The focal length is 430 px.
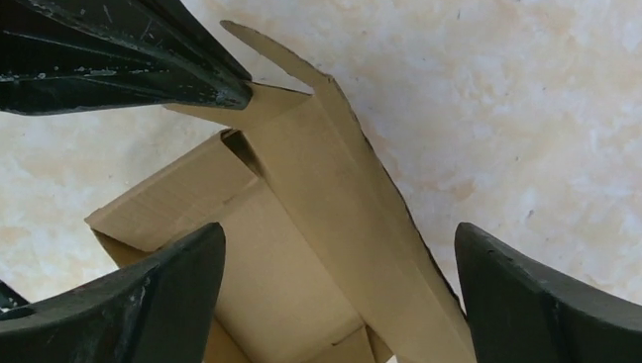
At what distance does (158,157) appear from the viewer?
0.304 metres

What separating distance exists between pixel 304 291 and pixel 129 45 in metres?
0.232

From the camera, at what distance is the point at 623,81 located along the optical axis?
0.301 m

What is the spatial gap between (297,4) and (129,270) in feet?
0.770

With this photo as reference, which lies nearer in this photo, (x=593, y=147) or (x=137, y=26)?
(x=137, y=26)

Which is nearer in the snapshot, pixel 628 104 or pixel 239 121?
pixel 239 121

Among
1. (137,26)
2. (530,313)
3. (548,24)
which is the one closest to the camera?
(530,313)

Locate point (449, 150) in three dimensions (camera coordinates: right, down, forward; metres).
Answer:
(0.094, -0.022, 0.307)

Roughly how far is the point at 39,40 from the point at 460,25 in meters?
0.254

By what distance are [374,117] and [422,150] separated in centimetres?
4.3

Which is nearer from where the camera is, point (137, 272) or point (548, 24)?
point (137, 272)

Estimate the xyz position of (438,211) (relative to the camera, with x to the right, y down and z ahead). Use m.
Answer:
(0.088, 0.022, 0.314)

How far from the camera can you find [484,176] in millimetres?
311

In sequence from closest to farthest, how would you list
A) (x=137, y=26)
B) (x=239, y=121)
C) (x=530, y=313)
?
(x=530, y=313) → (x=137, y=26) → (x=239, y=121)

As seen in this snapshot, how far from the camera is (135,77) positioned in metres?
0.147

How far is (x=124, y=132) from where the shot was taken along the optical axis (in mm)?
301

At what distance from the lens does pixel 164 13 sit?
0.129m

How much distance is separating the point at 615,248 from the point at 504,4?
0.688ft

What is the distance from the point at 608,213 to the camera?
318mm

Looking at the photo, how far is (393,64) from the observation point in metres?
0.296

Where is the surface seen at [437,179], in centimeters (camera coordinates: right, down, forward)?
(8.6, -0.2, 31.0)

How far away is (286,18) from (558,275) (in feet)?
0.813

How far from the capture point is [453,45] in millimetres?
294
